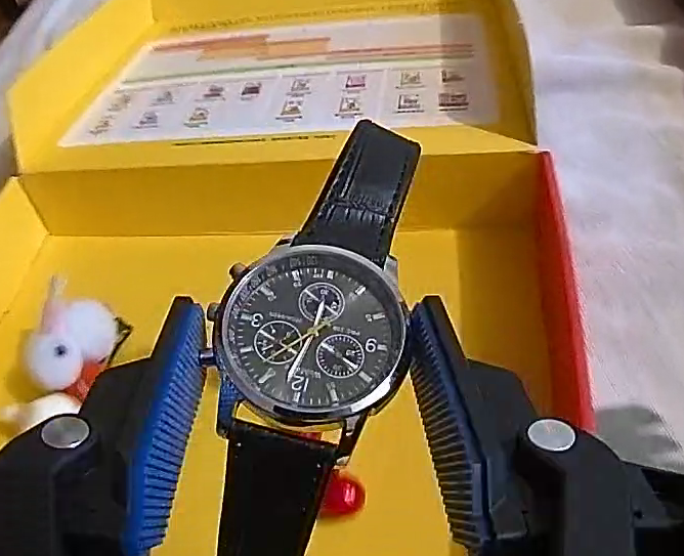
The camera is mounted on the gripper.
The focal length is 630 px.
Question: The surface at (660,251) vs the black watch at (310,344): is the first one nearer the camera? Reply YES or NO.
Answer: NO

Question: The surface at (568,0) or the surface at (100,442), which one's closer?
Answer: the surface at (100,442)

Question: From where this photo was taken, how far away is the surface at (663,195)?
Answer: 33.9 cm

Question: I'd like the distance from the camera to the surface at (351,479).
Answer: 24.8 cm

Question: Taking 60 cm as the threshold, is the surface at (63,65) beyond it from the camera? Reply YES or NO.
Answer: NO

